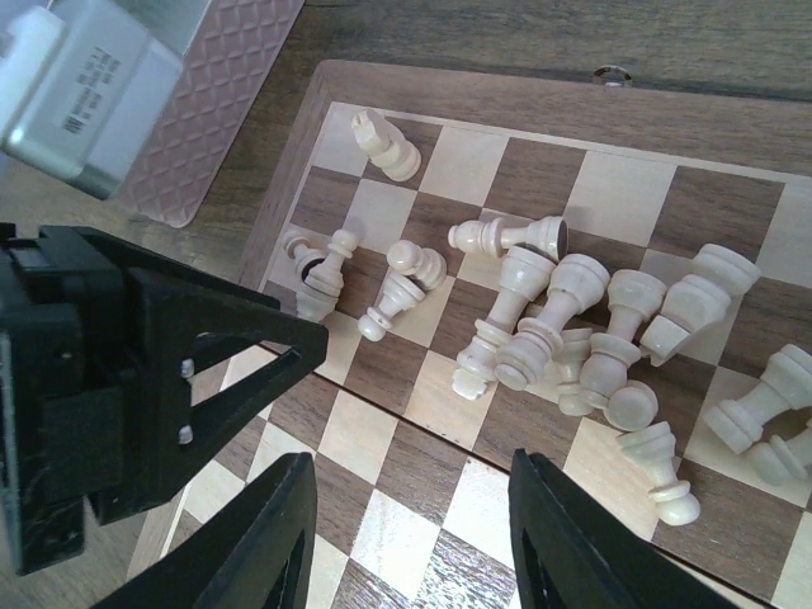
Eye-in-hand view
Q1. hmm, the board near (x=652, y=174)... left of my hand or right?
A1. right

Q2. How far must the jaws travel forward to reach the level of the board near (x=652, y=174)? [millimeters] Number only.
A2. 100

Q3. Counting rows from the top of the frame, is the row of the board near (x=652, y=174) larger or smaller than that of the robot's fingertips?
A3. smaller

